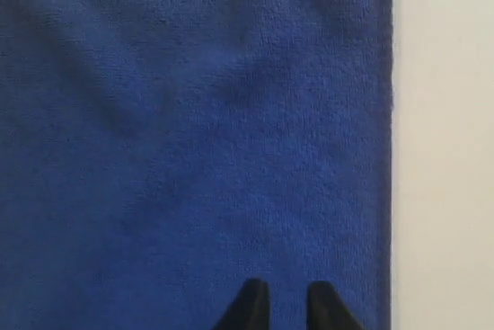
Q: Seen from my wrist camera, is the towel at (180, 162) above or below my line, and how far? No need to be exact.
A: 2 cm up in the wrist view.
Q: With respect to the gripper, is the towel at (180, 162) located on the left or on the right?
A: Going by the photo, left.
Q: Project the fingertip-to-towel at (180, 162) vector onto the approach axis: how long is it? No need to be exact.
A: The towel at (180, 162): 7 cm.
